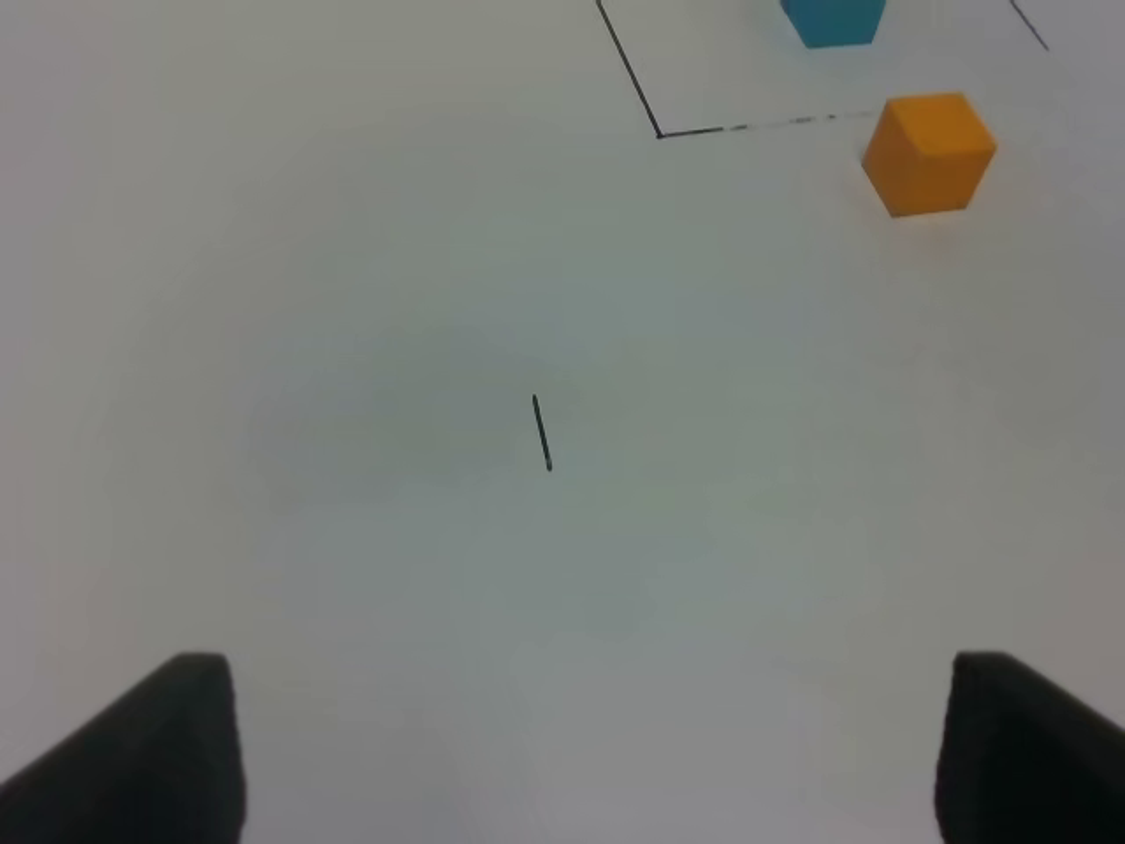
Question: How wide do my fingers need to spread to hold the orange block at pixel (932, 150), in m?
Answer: 0.064 metres.

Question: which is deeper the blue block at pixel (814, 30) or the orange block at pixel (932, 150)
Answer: The blue block.

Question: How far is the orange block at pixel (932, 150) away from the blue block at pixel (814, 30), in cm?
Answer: 12.9 centimetres.

